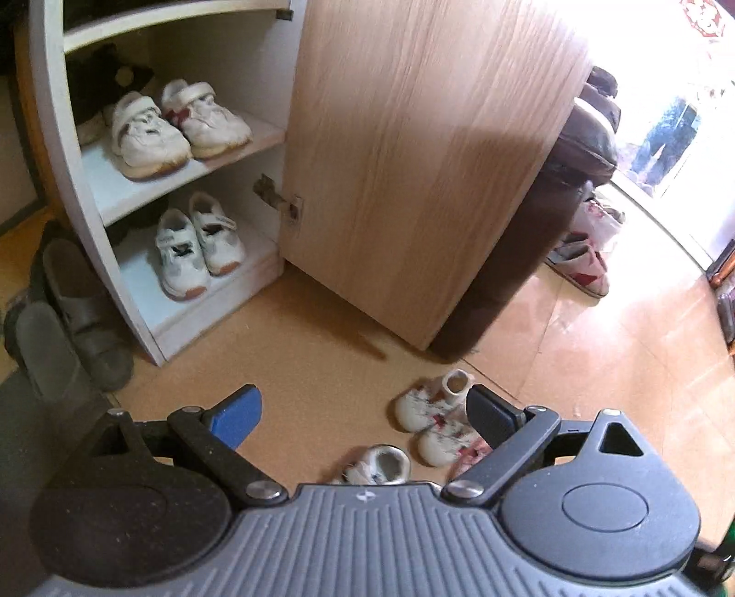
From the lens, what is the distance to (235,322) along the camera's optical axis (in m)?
0.569

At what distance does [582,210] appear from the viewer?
90.5 cm

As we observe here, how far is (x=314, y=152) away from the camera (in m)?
0.403

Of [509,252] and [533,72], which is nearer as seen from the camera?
[533,72]

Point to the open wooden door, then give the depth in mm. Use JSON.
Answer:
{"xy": [413, 160], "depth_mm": 338}

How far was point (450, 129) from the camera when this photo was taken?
0.961ft

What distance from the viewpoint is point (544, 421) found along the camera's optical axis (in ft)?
0.281

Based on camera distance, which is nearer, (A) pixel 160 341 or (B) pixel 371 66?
(B) pixel 371 66

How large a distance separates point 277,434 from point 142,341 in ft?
0.798

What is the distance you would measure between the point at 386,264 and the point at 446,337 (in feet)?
0.612

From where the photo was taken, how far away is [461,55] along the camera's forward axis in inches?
9.34

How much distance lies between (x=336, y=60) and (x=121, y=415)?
1.223ft

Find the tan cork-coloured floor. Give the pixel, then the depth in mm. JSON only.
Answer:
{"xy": [321, 348], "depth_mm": 577}

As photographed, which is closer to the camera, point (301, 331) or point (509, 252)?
point (509, 252)

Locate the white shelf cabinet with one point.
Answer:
(60, 152)

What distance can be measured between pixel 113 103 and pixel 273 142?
11.14 inches

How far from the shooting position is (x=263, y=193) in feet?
1.671

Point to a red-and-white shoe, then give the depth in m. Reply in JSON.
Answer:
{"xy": [584, 266], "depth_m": 0.827}

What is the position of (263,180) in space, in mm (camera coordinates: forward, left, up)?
(491, 156, 196)

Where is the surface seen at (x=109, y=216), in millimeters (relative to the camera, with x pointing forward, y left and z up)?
(269, 258, 92)

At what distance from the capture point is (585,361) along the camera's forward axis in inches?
27.74
